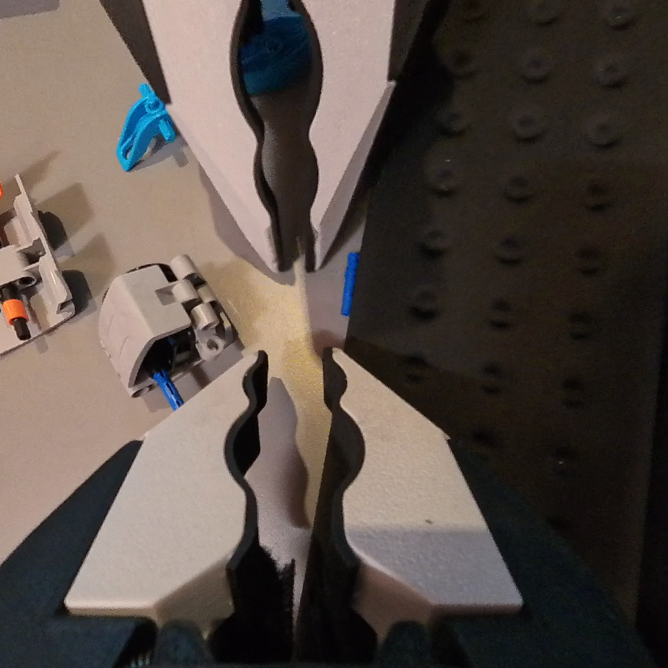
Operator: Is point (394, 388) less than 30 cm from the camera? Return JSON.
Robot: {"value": true}
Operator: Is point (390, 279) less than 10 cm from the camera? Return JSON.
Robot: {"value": false}
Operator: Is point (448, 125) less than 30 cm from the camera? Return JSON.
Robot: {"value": true}
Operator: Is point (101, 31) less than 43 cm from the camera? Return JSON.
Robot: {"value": true}
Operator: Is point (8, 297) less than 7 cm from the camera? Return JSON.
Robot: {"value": false}
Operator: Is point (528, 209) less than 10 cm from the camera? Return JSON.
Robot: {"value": false}
